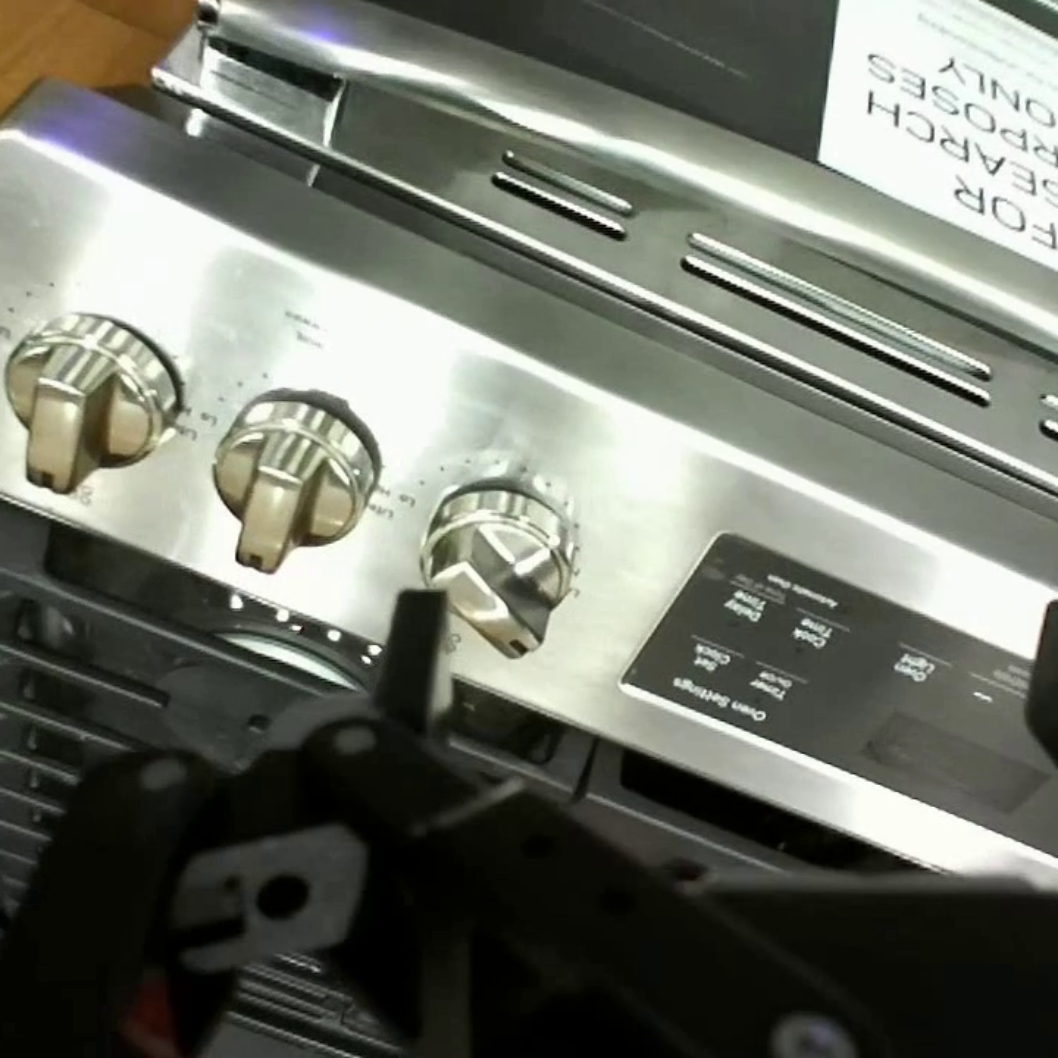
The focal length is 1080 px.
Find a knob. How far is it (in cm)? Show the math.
Location: (90, 379)
Edge pixels: (51, 322), (119, 465)
Apparent span = √((119 - 51)² + (465 - 322)²) = 158 px
True span ≈ 5.0 cm
Depth = focal length · true span / apparent span = 1080 · 5.0 / 158 = 34.2 cm
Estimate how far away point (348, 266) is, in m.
0.32
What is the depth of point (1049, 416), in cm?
40.4
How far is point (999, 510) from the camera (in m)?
0.36
